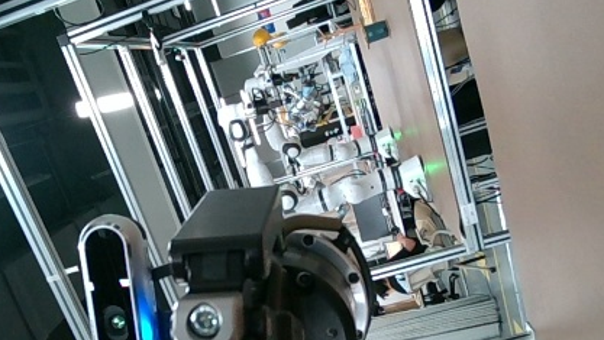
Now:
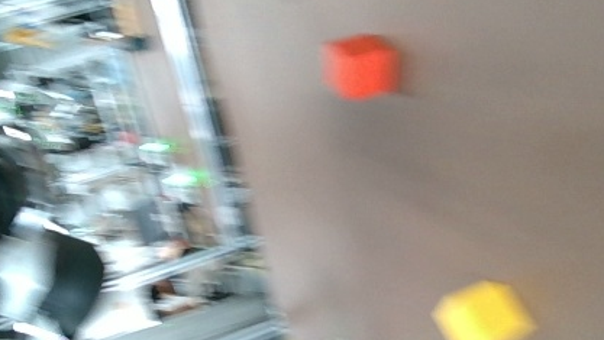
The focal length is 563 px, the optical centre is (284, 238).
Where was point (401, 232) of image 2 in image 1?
out of view
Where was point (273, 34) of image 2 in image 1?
out of view
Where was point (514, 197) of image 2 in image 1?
out of view
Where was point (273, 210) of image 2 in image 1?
[537, 209]
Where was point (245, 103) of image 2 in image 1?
[511, 81]
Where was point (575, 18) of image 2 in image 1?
out of view
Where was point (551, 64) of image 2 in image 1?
out of view
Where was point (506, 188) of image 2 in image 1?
out of view
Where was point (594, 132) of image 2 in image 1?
out of view
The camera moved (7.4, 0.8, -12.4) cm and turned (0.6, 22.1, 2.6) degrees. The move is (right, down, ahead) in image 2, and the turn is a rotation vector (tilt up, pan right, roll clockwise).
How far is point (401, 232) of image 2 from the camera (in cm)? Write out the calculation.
Same point in image 1: out of view, so can't triangulate
Depth ≈ 70.6 cm
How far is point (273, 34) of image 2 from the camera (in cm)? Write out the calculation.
Same point in image 1: out of view, so can't triangulate
Depth ≈ 92.7 cm
